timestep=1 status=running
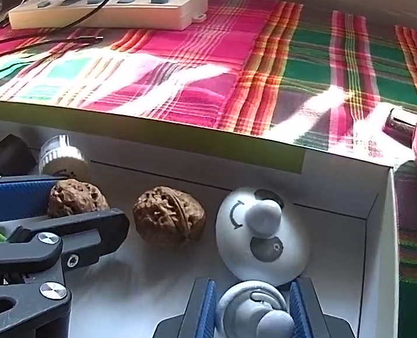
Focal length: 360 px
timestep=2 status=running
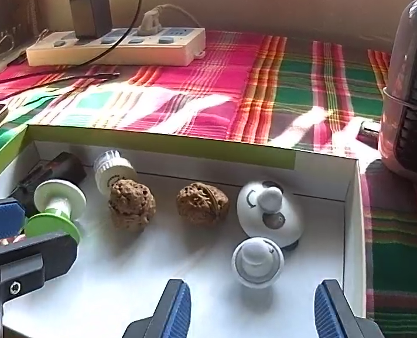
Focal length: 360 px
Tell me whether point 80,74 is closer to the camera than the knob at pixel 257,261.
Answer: No
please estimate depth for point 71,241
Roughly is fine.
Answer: 0.14 m
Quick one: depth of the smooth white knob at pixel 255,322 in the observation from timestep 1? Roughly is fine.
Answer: 0.10 m
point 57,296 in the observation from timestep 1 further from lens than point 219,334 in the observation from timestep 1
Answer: No
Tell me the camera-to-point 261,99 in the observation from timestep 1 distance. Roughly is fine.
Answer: 0.24 m
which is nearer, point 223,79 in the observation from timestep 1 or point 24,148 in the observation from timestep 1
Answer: Point 24,148 in the observation from timestep 1
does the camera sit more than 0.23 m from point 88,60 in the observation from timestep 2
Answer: Yes
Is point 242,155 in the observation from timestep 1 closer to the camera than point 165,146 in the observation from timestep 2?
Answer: Yes
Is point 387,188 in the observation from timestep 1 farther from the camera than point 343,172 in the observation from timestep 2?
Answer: No
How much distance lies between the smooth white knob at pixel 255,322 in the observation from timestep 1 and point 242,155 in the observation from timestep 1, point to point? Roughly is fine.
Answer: 0.08 m
